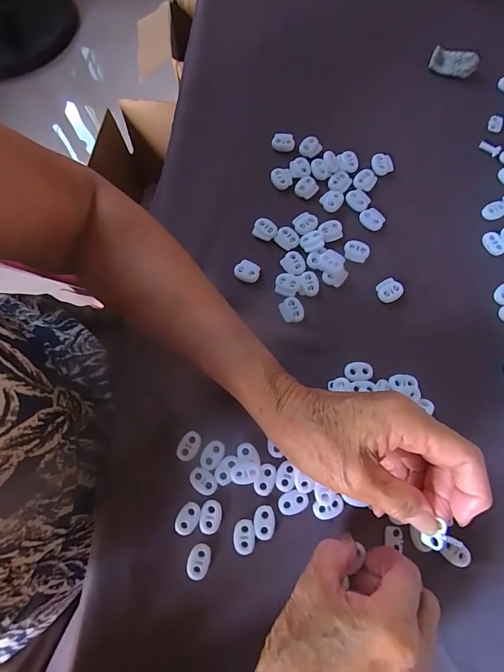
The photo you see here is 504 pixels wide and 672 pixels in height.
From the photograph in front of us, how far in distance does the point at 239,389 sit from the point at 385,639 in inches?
5.90

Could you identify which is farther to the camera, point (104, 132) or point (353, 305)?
point (104, 132)

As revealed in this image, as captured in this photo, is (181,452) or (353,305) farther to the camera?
(353,305)

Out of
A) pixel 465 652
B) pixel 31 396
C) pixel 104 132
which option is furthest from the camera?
pixel 104 132

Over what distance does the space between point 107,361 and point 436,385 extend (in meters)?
0.30

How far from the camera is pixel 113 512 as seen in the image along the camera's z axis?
0.28 m

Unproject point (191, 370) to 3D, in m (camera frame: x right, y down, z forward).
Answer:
(-0.059, 0.034, 0.357)

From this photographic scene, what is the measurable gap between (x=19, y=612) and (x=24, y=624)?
0.03m

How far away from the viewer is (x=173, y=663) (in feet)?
0.80

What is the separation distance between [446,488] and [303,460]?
0.284 ft

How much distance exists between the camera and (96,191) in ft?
0.89

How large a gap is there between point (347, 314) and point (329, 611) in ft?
0.67

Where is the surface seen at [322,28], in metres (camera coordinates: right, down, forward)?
(0.089, -0.386, 0.453)

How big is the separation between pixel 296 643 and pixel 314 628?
1.2 cm

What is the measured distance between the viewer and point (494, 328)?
311 millimetres

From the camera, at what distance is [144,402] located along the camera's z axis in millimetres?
343

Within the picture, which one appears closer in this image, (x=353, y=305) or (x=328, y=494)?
(x=328, y=494)

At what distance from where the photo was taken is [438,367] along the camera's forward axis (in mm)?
302

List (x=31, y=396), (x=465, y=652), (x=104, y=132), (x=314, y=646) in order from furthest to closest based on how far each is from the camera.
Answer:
(x=104, y=132) > (x=465, y=652) > (x=31, y=396) > (x=314, y=646)

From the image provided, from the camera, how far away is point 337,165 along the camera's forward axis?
1.144ft

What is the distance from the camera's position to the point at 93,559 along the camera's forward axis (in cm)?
26.7

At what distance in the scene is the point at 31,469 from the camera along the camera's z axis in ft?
0.72

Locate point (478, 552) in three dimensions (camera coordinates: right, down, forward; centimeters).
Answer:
(16.5, 15.8, 26.8)
